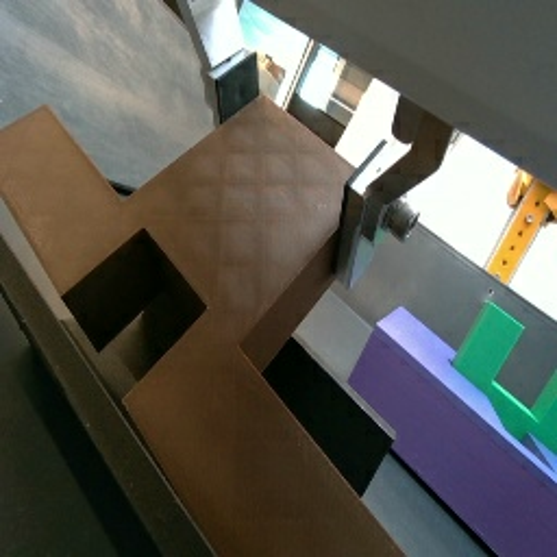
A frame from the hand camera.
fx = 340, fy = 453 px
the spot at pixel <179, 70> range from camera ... 42.6cm.
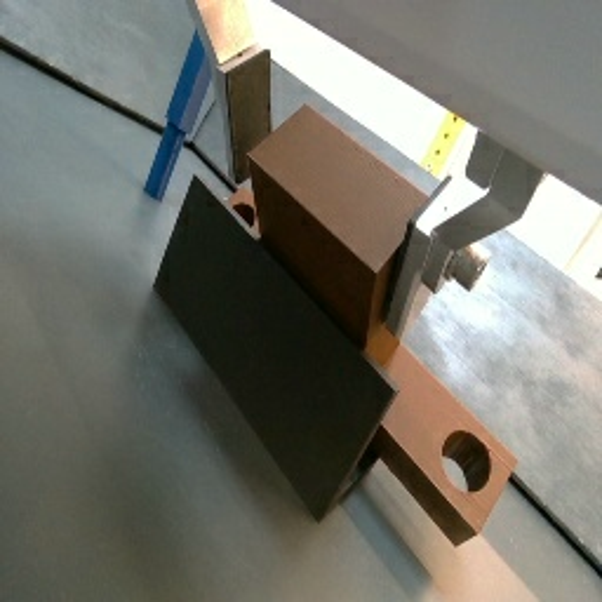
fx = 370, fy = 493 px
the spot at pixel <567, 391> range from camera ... 33.5cm.
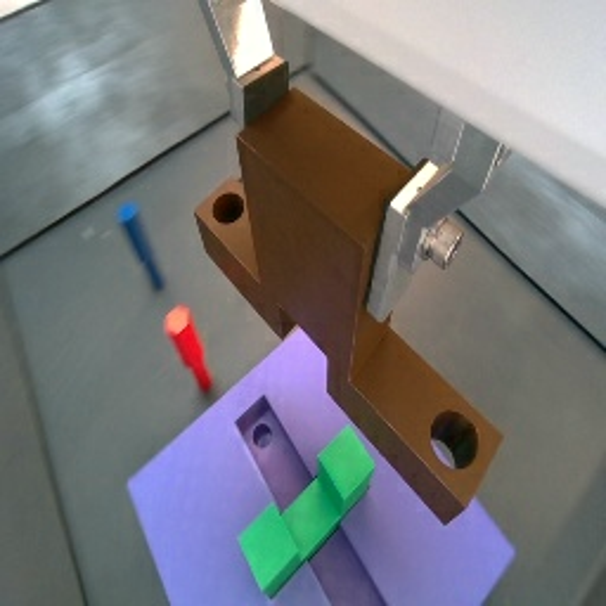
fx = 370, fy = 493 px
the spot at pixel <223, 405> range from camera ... 35.0cm.
